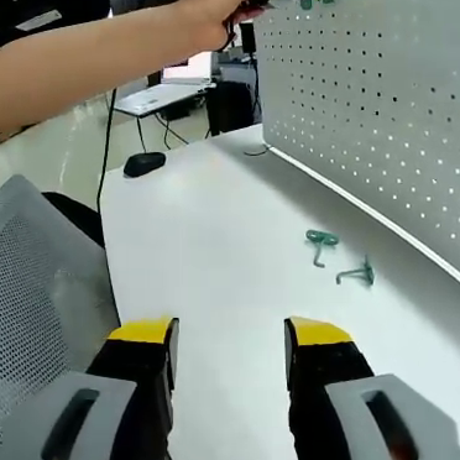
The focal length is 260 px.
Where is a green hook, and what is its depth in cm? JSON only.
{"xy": [365, 272], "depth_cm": 27.2}
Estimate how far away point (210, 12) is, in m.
0.21
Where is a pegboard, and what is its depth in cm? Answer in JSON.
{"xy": [406, 95], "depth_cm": 23.6}
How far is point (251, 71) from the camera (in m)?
2.44
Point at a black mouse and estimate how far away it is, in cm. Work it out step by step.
Pixel: (140, 163)
Edge pixels: (124, 170), (165, 156)
Span in the image = sqrt((165 - 124)^2 + (170 - 156)^2) = 43 px
Real span: about 9.8 cm
Depth = focal length * real span / span in the image = 260 * 9.8 / 43 = 59.3 cm
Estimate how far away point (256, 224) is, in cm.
37.6
